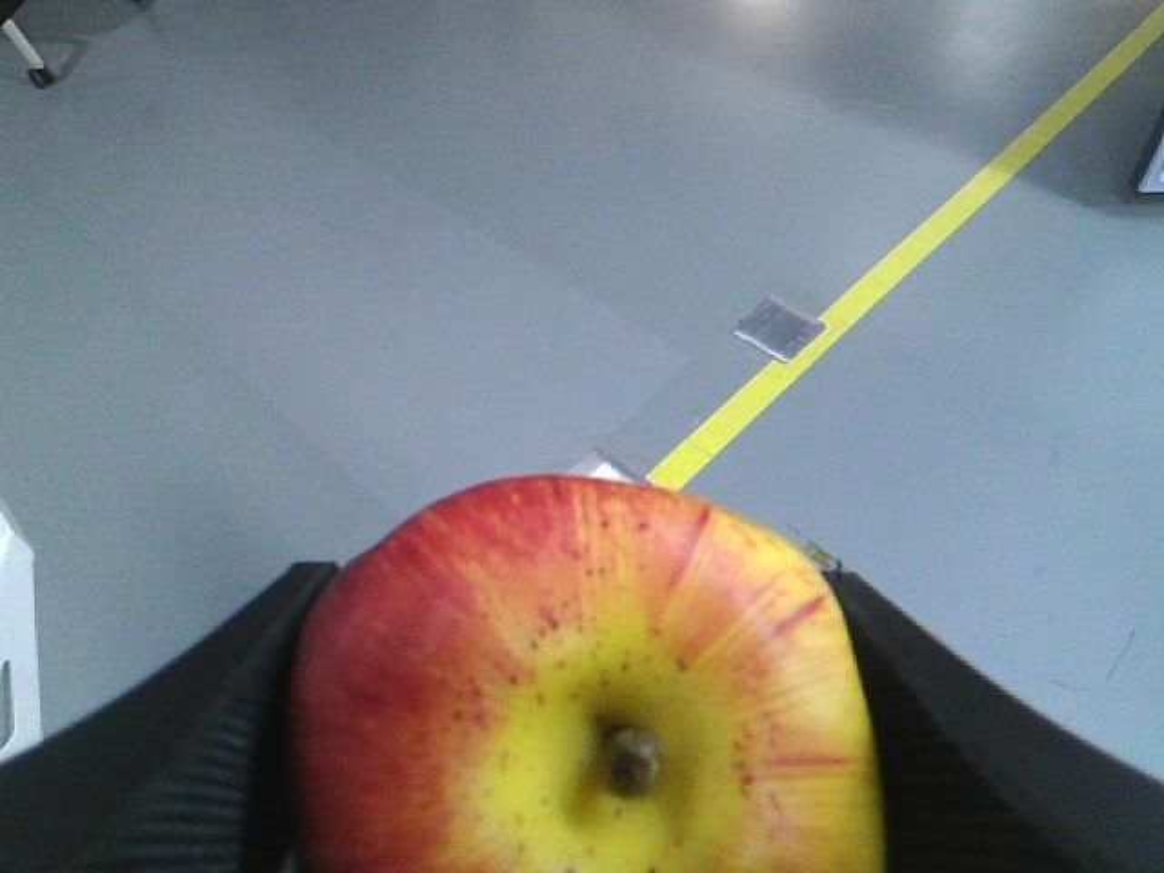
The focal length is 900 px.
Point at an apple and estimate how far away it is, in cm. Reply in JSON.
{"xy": [571, 673], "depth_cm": 9.6}
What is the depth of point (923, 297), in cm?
155.6
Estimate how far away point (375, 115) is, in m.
2.065
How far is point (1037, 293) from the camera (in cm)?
154.1
